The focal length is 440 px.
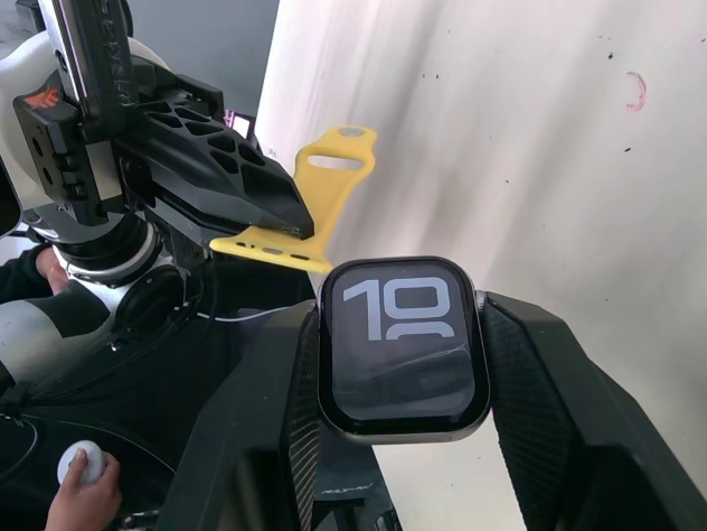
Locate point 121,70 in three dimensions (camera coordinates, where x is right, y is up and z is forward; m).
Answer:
(-0.066, 0.056, 0.125)

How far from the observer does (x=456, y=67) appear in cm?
19.6

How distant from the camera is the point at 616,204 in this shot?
118 mm

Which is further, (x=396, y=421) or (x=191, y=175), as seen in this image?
(x=191, y=175)

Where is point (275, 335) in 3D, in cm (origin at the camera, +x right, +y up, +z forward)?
(-1.4, -1.3, 8.1)

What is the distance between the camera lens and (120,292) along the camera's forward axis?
1.027 ft

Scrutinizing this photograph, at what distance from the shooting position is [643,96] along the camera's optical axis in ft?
0.375

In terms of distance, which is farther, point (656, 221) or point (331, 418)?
point (656, 221)

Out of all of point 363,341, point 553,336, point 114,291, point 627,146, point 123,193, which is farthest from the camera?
point 114,291

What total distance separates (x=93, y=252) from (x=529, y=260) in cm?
26.4

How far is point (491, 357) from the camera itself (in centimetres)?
9.0

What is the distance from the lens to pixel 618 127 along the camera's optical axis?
120 mm

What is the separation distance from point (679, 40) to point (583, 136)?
3.1 cm

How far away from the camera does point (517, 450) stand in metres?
0.079

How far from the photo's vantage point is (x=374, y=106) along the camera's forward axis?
278mm

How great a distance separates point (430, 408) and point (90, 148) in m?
0.118

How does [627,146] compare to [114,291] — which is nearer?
[627,146]

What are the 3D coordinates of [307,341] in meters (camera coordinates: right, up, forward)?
(-0.009, -0.014, 0.083)

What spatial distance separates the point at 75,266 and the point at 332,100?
0.225 m

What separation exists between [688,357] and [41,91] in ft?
0.612

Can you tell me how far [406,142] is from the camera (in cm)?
23.2

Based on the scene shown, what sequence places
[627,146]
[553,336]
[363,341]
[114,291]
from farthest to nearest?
[114,291], [627,146], [363,341], [553,336]

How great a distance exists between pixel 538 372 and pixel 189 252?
0.488 feet
